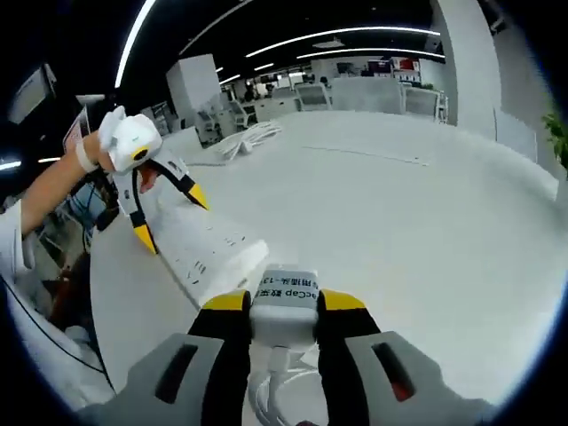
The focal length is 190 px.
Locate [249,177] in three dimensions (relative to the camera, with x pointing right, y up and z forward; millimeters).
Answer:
(-66, 66, 352)

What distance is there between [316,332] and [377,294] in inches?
3.32

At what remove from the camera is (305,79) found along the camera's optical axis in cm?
425.5

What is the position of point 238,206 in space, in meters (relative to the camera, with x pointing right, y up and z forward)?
(-0.070, 0.009, 0.280)

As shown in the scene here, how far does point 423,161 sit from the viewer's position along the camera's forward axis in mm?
289

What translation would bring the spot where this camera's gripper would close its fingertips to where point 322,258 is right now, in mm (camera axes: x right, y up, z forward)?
(26, 10, 49)

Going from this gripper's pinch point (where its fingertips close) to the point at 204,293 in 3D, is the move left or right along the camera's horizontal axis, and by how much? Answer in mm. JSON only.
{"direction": "left", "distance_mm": 82}

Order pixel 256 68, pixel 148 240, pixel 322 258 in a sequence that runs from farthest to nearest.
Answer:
pixel 256 68 > pixel 148 240 > pixel 322 258

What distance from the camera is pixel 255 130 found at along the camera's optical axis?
1.672 ft

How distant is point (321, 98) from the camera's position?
2064 millimetres

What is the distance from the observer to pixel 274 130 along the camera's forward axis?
1.835 ft

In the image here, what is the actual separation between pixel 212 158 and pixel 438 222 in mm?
566

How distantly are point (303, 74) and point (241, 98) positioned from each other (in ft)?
6.316

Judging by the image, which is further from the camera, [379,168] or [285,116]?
[285,116]

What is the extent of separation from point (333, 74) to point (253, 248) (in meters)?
5.542

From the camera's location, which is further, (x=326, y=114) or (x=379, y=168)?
(x=326, y=114)

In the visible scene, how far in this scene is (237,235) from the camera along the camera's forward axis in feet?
0.628

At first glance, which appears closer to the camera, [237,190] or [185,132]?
[237,190]

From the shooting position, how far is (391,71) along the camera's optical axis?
10.225 feet

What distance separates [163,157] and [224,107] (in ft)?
12.665

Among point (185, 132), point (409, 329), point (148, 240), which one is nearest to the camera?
point (409, 329)

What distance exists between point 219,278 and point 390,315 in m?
0.148

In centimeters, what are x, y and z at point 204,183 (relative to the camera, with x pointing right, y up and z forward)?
(-17.7, 6.4, 38.6)

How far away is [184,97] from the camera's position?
3.372 metres

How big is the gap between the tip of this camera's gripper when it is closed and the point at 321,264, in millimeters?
51

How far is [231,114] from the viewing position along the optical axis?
127.00 inches

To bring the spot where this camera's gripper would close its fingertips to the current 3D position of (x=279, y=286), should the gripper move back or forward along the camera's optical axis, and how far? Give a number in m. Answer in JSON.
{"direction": "back", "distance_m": 0.031}
